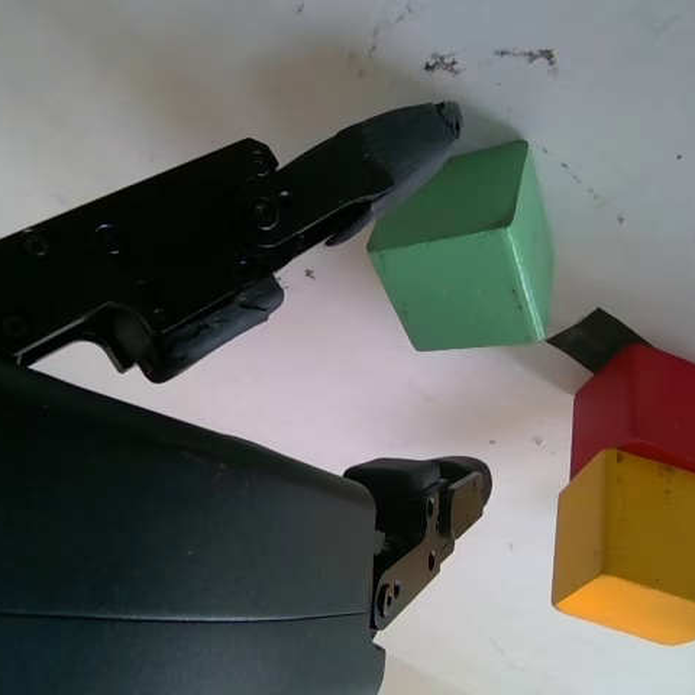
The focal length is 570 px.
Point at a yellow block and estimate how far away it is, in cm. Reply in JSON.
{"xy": [645, 550], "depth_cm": 18.7}
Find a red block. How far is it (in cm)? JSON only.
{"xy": [658, 406], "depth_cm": 21.4}
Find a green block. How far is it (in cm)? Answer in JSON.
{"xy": [462, 257], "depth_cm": 17.0}
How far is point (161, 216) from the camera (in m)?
0.085
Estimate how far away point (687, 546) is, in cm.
19.0
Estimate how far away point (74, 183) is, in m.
0.267
